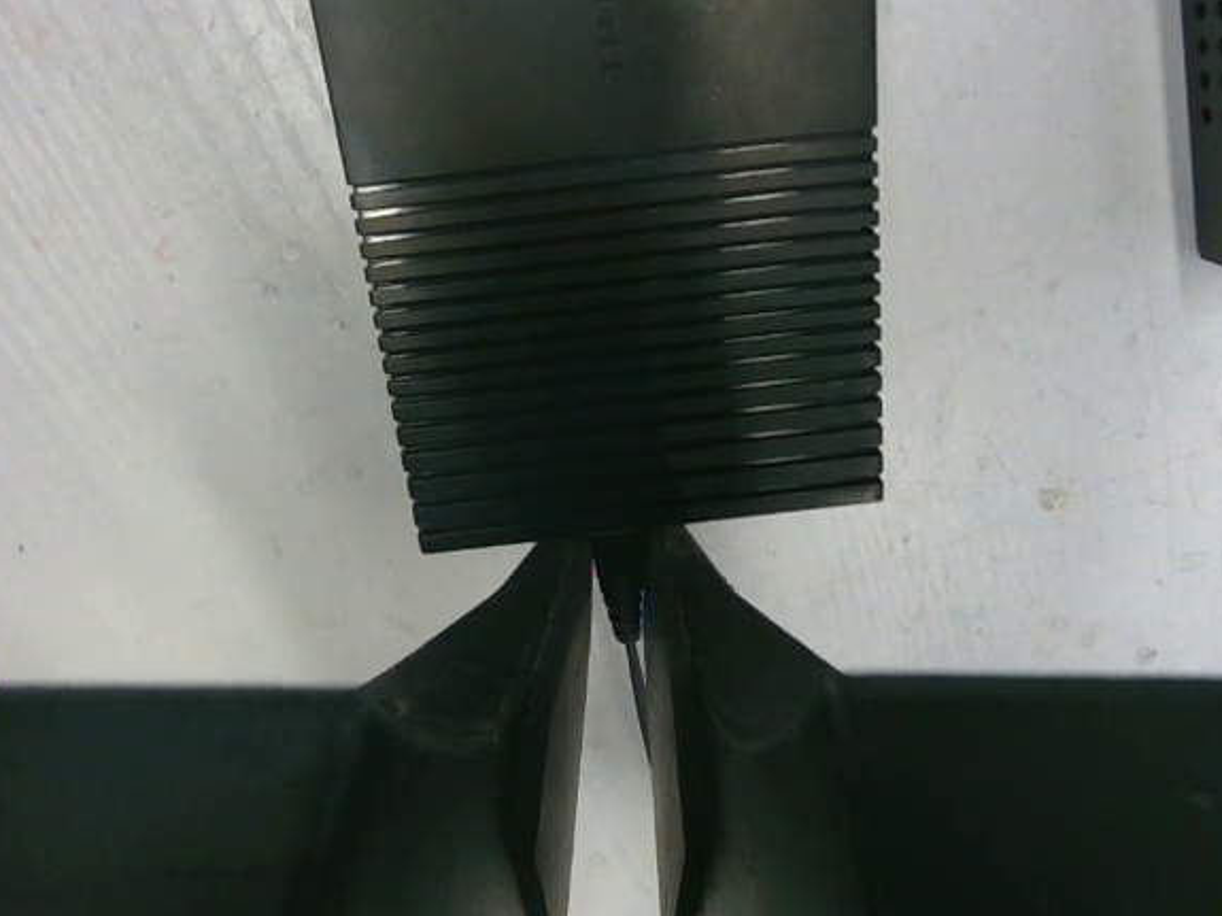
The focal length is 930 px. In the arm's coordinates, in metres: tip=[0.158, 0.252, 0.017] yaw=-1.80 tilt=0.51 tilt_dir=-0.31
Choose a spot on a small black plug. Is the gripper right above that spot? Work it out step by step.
Small black plug: at (617, 577)
Where the gripper would land: (612, 501)
Gap right in the picture: about 0.000 m
Gap up in the picture: about 0.002 m
Picture right, in the arm's axes = (cos(yaw), sin(yaw)) = (cos(-1.80), sin(-1.80)) = (-0.227, -0.974)
Picture up, in the arm's axes = (-sin(yaw), cos(yaw)) = (0.974, -0.227)
Move = gap right * picture right + gap up * picture up = 0.000 * (-0.227, -0.974) + 0.002 * (0.974, -0.227) = (0.002, 0.000) m
Target = tip + move = (0.158, 0.252) + (0.002, 0.000) = (0.160, 0.252) m
Length of the move = sqrt(0.002^2 + 0.000^2) = 0.002 m
Lined up (within 0.02 m)? 0.002 < 0.02, so yes
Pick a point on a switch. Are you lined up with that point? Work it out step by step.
Switch: at (621, 336)
Where the gripper would land: (612, 501)
Gap right in the picture: about 0.000 m
Gap up in the picture: about 0.038 m
Picture right, in the arm's axes = (cos(yaw), sin(yaw)) = (cos(-1.80), sin(-1.80)) = (-0.227, -0.974)
Picture up, in the arm's axes = (-sin(yaw), cos(yaw)) = (0.974, -0.227)
Move = gap right * picture right + gap up * picture up = 0.000 * (-0.227, -0.974) + 0.038 * (0.974, -0.227) = (0.037, -0.009) m
Target = tip + move = (0.158, 0.252) + (0.037, -0.009) = (0.195, 0.243) m
Length of the move = sqrt(0.037^2 + (-0.009)^2) = 0.038 m
Lined up (within 0.02 m)? 0.038 >= 0.02, so no
